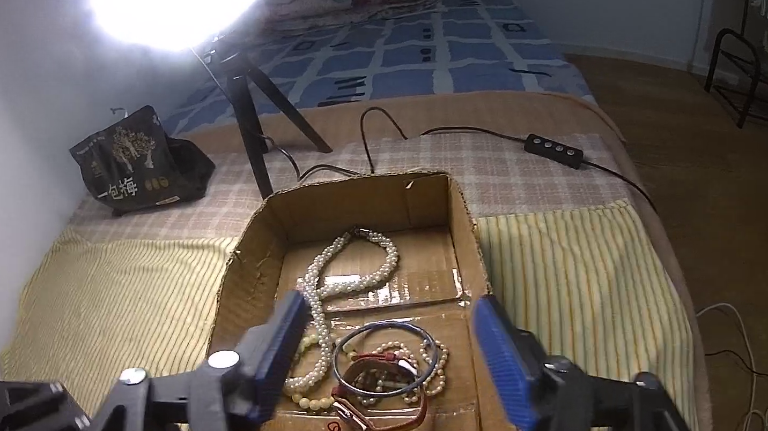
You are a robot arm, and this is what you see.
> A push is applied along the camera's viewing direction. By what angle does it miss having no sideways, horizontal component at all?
45 degrees
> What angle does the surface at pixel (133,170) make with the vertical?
10 degrees
